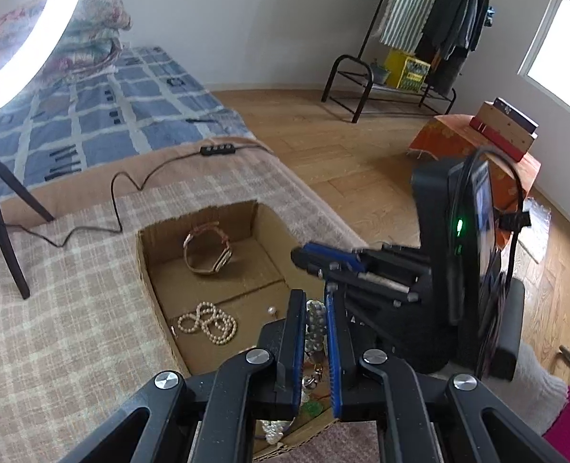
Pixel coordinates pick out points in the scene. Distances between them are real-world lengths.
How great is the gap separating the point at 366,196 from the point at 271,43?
117.4cm

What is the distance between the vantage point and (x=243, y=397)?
0.063 metres

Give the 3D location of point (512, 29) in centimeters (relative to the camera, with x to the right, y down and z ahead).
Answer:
(224.5, -206.9, 173.3)

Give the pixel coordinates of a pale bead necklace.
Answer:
[315,329]

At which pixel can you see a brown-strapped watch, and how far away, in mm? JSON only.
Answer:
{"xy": [208, 253], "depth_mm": 360}

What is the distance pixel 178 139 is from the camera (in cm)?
57.3

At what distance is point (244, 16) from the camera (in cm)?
131.6

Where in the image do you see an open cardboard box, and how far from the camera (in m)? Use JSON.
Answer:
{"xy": [141, 258], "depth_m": 0.282}

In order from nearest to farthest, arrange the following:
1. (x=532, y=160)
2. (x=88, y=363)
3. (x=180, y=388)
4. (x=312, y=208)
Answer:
(x=180, y=388)
(x=88, y=363)
(x=312, y=208)
(x=532, y=160)

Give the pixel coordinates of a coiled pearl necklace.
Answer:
(208, 324)

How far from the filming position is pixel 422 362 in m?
0.122

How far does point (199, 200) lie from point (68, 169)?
293 mm

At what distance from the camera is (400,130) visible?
185.7 centimetres

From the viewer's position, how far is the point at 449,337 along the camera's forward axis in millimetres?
123

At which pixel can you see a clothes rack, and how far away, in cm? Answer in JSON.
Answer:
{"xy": [431, 20], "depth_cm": 148.3}

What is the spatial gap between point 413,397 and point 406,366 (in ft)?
0.044

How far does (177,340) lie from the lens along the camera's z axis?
0.278m

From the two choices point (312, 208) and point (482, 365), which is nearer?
point (482, 365)

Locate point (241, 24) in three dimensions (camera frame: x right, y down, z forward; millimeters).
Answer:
(-279, -1164, 1351)

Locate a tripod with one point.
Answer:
[1,228]

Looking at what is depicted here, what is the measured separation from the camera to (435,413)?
0.061 metres

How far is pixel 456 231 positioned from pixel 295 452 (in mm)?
253

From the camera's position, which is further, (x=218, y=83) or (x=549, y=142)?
(x=549, y=142)
